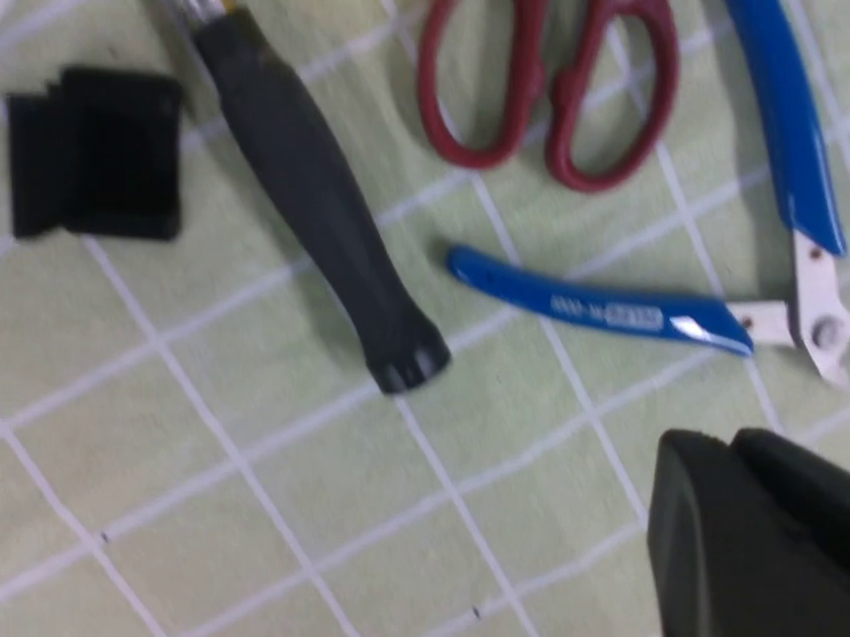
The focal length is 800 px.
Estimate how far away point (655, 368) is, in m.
0.241
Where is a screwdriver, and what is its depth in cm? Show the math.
Position in the image: (312, 201)
Endpoints: (274, 204), (347, 163)
Size in the image = sqrt((347 - 274)^2 + (204 - 163)^2) = 84 px
Physical size: about 2.1 cm
Distance from the camera = focal length * physical size / size in the image = 800 * 2.1 / 84 = 20.0 cm
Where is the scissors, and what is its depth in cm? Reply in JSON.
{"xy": [525, 82], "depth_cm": 20.7}
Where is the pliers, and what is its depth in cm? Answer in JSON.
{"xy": [638, 312], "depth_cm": 22.5}
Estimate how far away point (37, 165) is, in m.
0.174
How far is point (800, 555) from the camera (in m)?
0.078
